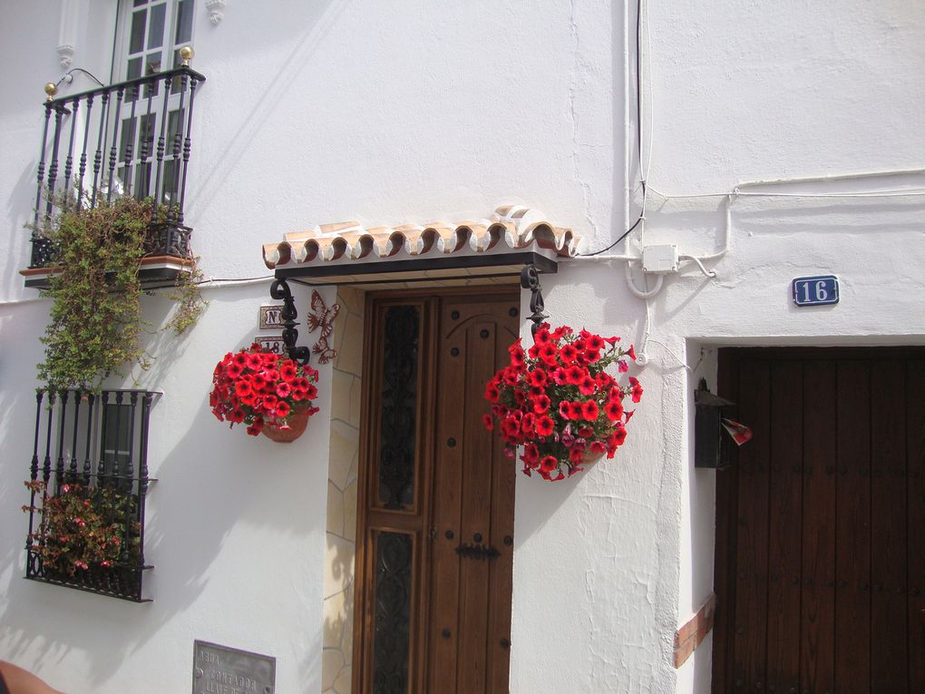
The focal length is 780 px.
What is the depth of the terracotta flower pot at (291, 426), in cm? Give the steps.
Edges: (262, 433), (312, 413)
True span ≈ 30.6 cm
Span in the image = sqrt((312 - 262)^2 + (433 - 413)^2) = 54 px
Distance from the camera = focal length * true span / span in the image = 780 * 30.6 / 54 = 442.0 cm
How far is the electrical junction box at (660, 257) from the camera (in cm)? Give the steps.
Edges: (641, 259), (678, 259)
True span ≈ 17.2 cm
Span in the image = 678 - 641 = 37 px
Distance from the camera = focal length * true span / span in the image = 780 * 17.2 / 37 = 362.6 cm
